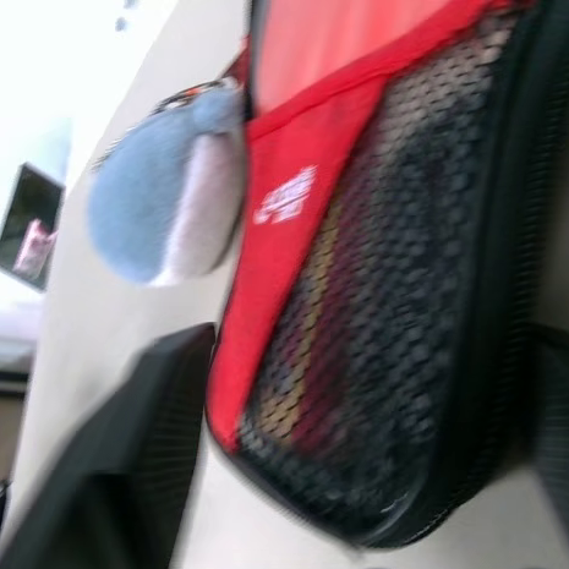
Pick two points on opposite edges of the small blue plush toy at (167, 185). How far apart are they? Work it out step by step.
Actual span ≈ 8.2 cm
Endpoints: (167, 100), (167, 284)
Apparent span = 284 - 100 = 184 px
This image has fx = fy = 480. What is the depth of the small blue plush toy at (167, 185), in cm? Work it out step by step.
Depth = focal length · actual span / apparent span = 480 · 8.2 / 184 = 21.4 cm
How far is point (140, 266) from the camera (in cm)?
21.5
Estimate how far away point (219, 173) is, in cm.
20.3
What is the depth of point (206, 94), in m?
0.200
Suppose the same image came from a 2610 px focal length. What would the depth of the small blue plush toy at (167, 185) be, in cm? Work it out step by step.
Depth = focal length · actual span / apparent span = 2610 · 8.2 / 184 = 116.3 cm
